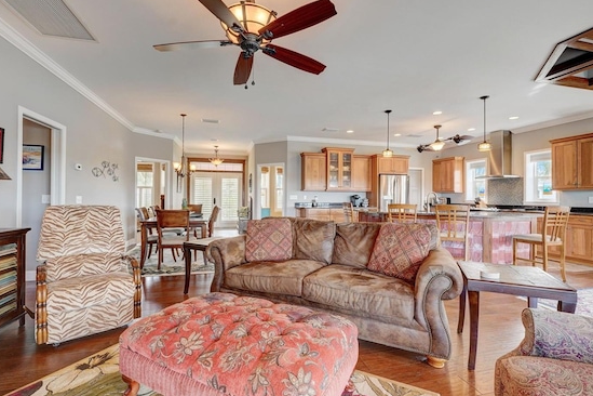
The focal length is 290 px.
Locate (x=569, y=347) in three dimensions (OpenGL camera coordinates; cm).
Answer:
(118, -65, -126)

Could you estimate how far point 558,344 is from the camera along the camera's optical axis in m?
1.27

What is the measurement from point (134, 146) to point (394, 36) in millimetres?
5993

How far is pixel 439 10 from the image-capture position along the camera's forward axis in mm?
2430

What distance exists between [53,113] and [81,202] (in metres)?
1.39

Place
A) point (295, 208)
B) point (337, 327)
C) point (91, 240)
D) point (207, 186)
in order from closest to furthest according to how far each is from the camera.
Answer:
1. point (337, 327)
2. point (91, 240)
3. point (295, 208)
4. point (207, 186)

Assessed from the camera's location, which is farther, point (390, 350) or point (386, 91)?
point (386, 91)

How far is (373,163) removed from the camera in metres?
7.92

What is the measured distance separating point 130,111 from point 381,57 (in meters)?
4.62

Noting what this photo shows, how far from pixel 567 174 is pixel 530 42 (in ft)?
13.0

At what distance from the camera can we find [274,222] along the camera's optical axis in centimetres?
318

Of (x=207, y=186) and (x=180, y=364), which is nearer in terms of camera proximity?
(x=180, y=364)

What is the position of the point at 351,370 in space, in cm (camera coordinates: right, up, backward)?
(29, -90, -152)

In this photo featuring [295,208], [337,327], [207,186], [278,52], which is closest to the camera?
[337,327]

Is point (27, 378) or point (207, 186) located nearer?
point (27, 378)

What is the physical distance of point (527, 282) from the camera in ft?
6.13

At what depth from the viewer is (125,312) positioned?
2444 mm

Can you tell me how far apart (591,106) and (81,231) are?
788 cm

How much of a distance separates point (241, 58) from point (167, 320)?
1907 mm

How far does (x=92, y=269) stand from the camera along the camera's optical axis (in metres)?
2.60

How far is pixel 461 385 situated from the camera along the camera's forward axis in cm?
183

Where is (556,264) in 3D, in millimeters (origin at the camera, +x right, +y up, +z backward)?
(4619, -1176, -5167)

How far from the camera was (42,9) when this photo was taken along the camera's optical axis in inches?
96.0
